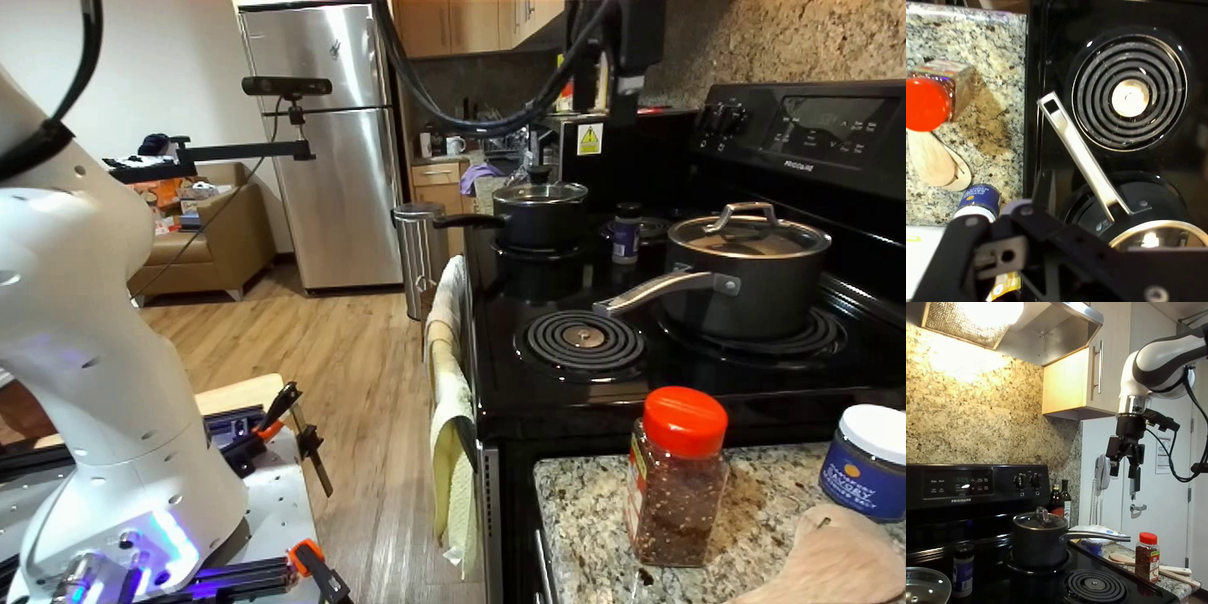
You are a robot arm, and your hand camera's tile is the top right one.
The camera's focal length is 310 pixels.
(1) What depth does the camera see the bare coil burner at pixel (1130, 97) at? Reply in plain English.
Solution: Measured from the camera, the bare coil burner at pixel (1130, 97) is 431 millimeters away.
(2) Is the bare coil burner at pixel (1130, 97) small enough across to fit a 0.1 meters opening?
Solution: No.
